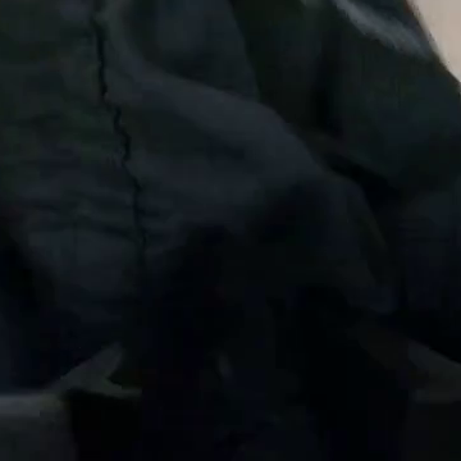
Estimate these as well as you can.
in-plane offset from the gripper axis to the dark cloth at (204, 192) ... left 1.3 cm, then up 2.0 cm
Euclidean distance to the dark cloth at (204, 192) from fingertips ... 4.3 cm
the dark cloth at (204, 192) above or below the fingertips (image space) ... above
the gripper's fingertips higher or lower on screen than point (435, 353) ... higher
